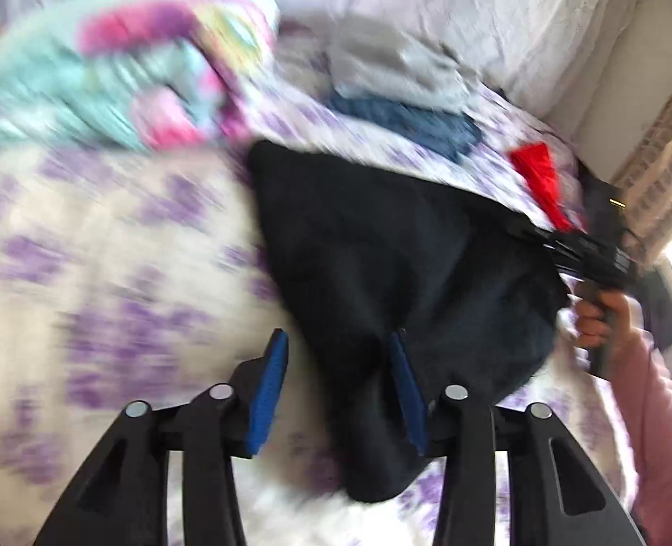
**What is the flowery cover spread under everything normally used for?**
It is normally used to cover a bed.

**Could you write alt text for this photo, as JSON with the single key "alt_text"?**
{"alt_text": "A black garment spread on a purple-flowered bedspread, with a hand holding a black gripper at its right edge and other cloth items behind."}

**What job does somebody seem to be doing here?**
They seem to be handling or folding a piece of black clothing with grippers.

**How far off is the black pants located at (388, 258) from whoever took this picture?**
Depth: 0.172 m.

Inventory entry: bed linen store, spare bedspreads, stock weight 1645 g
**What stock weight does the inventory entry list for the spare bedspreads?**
The entry lists a stock weight of 1645 g.

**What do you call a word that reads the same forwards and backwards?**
It is called a palindrome.

